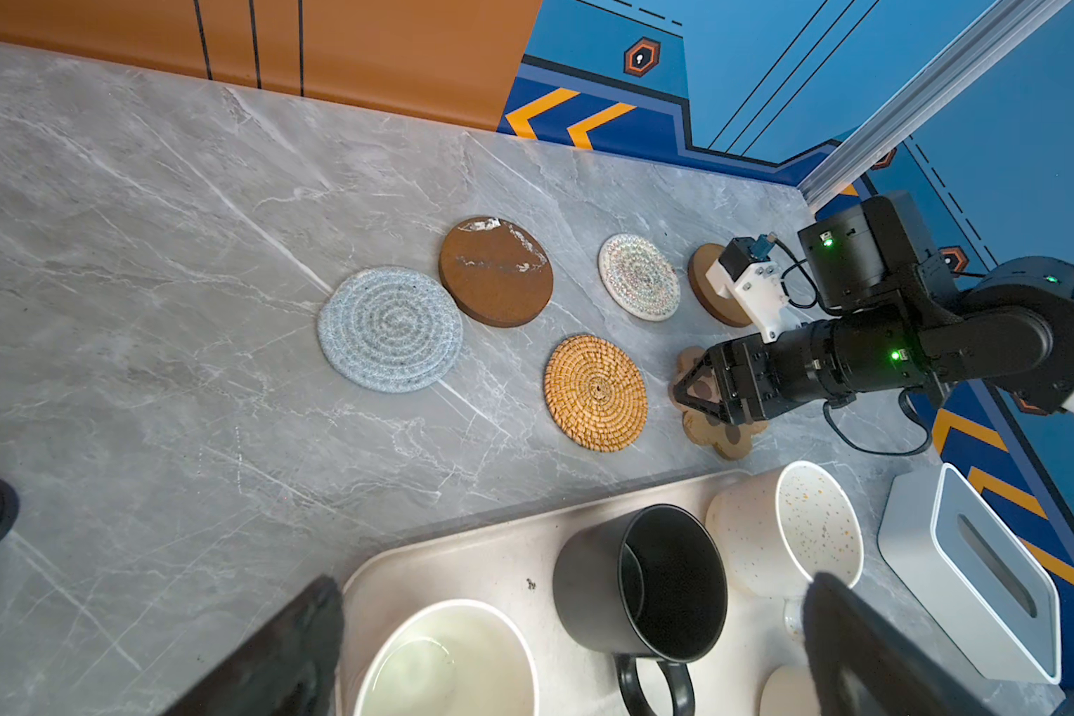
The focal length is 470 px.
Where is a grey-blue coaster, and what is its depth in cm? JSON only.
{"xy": [389, 325], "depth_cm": 37.6}
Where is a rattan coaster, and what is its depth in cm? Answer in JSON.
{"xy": [594, 383], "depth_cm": 44.1}
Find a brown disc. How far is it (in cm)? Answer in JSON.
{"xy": [496, 275], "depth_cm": 43.8}
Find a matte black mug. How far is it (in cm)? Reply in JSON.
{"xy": [642, 582], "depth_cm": 37.3}
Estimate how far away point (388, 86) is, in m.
0.488
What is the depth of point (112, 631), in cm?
24.6
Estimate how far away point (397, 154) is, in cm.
46.5
